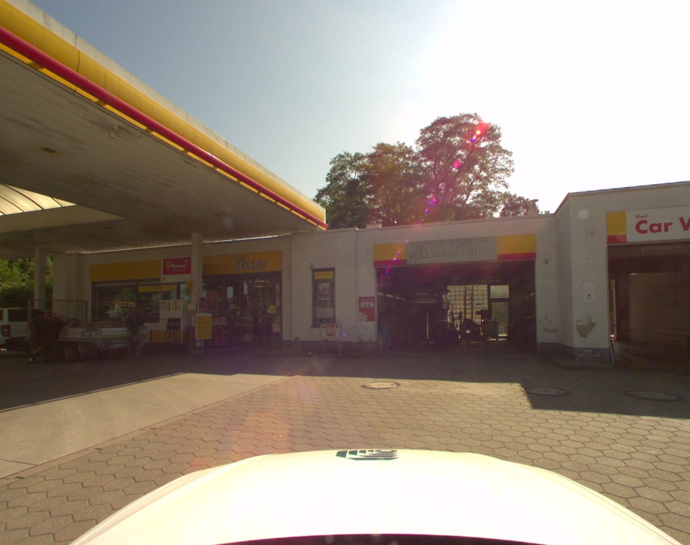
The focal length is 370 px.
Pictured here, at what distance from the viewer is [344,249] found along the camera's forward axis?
551 inches

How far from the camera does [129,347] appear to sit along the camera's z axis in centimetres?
1336

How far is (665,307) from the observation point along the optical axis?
14537 millimetres

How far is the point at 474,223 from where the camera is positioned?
1277cm

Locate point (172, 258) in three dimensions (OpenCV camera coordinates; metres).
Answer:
(-6.90, -0.49, 15.43)

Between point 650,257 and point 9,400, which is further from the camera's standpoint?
point 650,257

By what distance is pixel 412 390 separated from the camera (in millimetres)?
6684

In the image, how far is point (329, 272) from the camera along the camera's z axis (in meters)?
14.2

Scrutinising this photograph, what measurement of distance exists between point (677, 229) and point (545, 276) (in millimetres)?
3495

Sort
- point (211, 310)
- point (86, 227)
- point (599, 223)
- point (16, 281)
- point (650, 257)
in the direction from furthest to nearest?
point (16, 281) > point (211, 310) > point (86, 227) > point (650, 257) > point (599, 223)

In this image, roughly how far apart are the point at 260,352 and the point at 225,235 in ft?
17.4

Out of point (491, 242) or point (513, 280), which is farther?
point (513, 280)

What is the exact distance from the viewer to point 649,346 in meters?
13.7

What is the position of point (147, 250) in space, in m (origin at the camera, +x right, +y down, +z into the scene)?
(-8.98, -0.93, 17.63)

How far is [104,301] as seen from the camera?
19.2 m

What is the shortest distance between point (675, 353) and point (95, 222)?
19.5 metres

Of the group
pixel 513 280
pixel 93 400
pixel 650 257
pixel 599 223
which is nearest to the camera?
pixel 93 400

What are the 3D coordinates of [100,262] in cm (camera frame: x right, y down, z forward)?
(-1169, -42, 1859)

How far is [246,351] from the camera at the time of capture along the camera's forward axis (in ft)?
46.3

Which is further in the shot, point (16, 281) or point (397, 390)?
point (16, 281)

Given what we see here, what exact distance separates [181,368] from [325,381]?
15.5ft

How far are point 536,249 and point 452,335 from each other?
866 cm

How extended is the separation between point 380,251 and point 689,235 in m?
8.65
